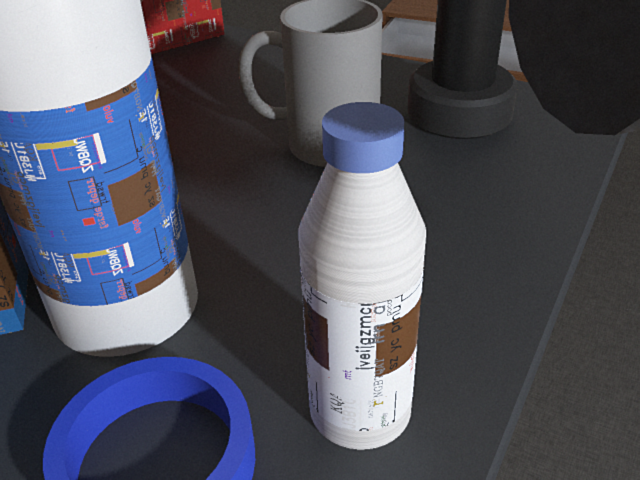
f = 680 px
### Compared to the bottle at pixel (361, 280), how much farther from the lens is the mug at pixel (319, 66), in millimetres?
approx. 217 mm

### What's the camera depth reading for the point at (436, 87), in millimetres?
approx. 553 mm

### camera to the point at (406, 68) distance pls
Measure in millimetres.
approx. 663 mm

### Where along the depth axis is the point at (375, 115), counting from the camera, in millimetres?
approx. 251 mm

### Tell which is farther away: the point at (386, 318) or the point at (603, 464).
the point at (603, 464)

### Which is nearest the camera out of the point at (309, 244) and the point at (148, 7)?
the point at (309, 244)

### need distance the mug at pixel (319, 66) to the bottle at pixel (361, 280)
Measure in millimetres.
approx. 257 mm

